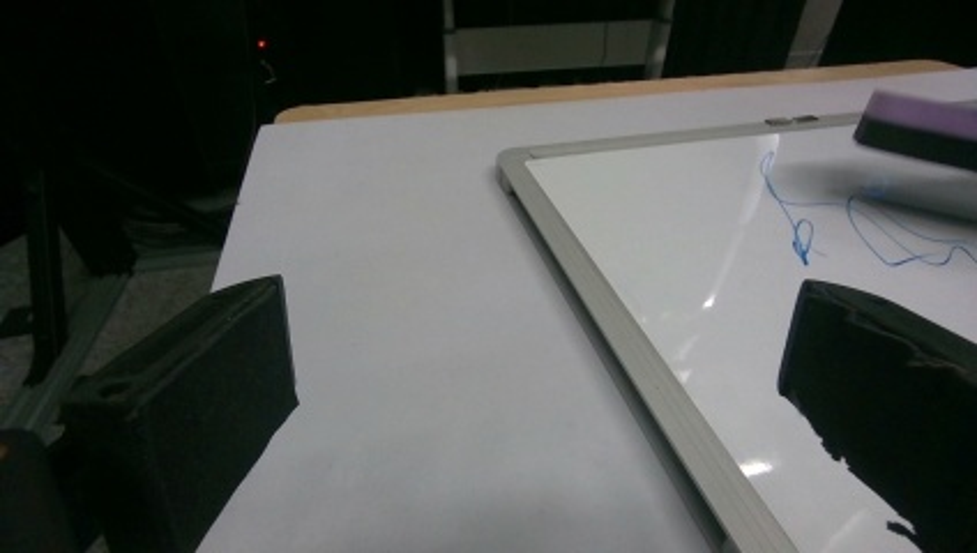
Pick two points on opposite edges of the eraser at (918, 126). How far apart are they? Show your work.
True span ≈ 2.9 cm
Endpoints: (915, 158), (921, 100)
Apparent span = √((921 - 915)² + (158 - 100)²) = 58 px
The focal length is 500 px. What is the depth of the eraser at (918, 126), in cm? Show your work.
Depth = focal length × true span / apparent span = 500 × 2.9 / 58 = 25.0 cm
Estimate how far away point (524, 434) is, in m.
0.184
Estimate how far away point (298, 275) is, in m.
0.260
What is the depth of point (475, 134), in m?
0.395
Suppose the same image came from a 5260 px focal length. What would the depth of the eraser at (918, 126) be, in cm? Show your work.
Depth = focal length × true span / apparent span = 5260 × 2.9 / 58 = 263.0 cm
